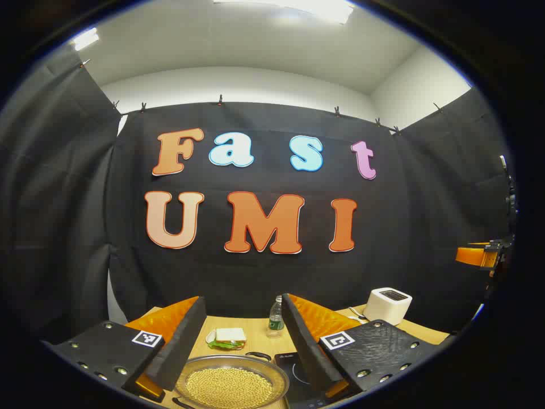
- the spot at (333, 139) depth (from camera): 0.924 metres
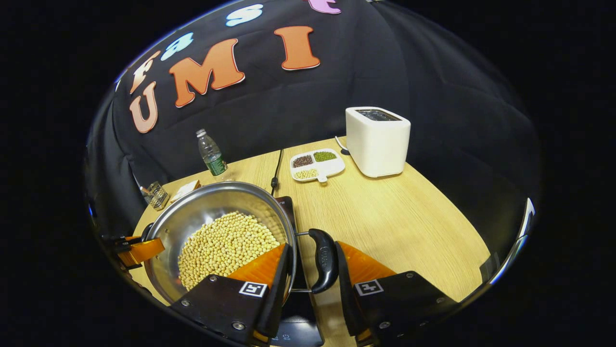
- the spot at (273, 73) depth (from camera): 0.453 metres
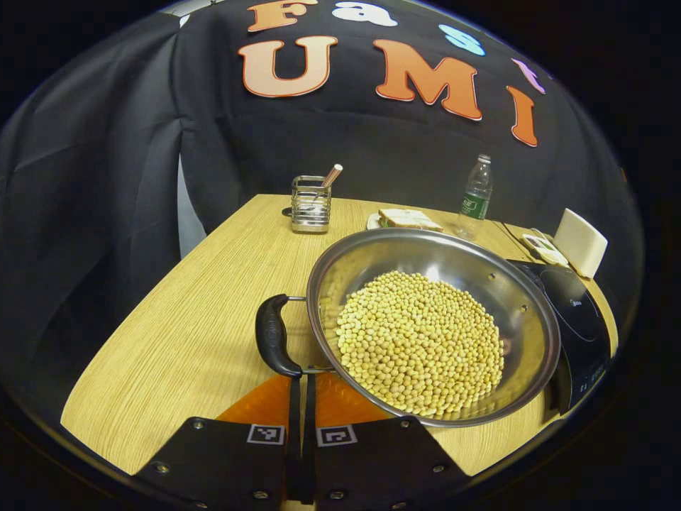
- the spot at (357, 332) depth (from camera): 0.230 metres
